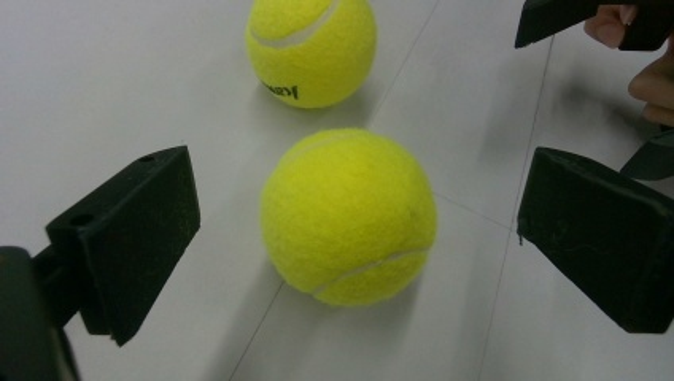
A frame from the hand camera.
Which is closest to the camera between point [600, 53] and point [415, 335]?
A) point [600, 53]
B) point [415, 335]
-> B
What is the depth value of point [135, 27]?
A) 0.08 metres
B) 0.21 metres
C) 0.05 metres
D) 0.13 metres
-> B
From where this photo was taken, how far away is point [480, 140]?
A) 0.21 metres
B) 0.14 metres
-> A
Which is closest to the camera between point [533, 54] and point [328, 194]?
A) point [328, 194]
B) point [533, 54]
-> A
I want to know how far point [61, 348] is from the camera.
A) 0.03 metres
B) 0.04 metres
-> B
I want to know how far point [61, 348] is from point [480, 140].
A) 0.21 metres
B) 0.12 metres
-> A
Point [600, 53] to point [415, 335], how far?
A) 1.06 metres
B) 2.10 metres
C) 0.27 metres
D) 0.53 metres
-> C
